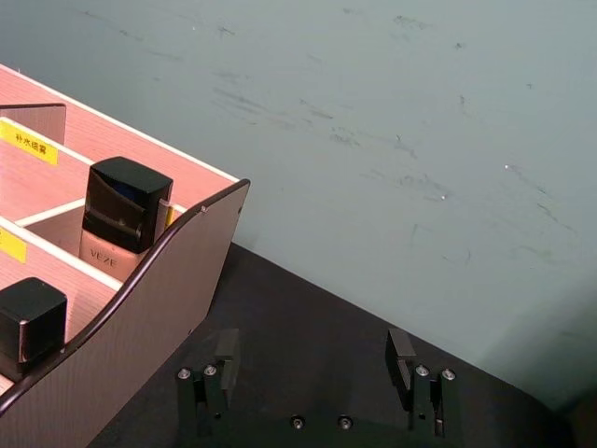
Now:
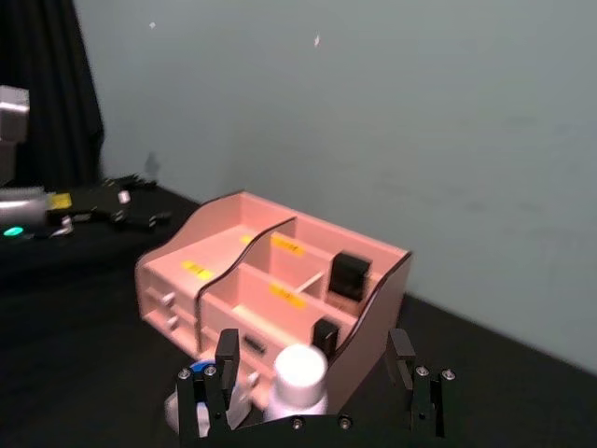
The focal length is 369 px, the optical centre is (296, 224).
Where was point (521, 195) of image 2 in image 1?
[395, 131]
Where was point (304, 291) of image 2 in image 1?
[37, 227]
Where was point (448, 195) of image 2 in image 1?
[307, 120]
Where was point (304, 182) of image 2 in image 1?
[109, 74]
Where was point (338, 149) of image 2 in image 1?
[163, 29]
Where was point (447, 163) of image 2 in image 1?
[312, 74]
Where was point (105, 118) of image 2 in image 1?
out of view
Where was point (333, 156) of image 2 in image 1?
[156, 38]
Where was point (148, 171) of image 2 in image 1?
out of view
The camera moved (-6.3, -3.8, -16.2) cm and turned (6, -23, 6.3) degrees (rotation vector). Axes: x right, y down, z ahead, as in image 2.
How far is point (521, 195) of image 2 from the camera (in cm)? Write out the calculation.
In image 1: (395, 131)
Lens distortion: small
Without the rotation = (395, 131) rotated by (-6, 23, -6.3) degrees = (567, 135)
Parallax in y = 135 - 195 = -60 px
Pixels from centre = 135 - 224 = -89 px
Depth = (focal length × move down - pixels from centre × move ahead) / parallax = (369 × (-3.8) - (-89) × (-16.2)) / (-60) = (-1402.2 - 1441.8) / (-60) = -2844 / (-60) = 47.4 cm
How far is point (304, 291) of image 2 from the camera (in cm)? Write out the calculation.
In image 1: (37, 227)
Lens distortion: small
Without the rotation = (37, 227) rotated by (-6, 23, -6.3) degrees = (219, 279)
Parallax in x = 219 - 304 = -85 px
Pixels from centre = 219 - 296 = -77 px
Depth = (focal length × move right - pixels from centre × move ahead) / parallax = (369 × (-6.3) - (-77) × (-16.2)) / (-85) = (-2324.7 - 1247.4) / (-85) = -3572.1 / (-85) = 42.0 cm
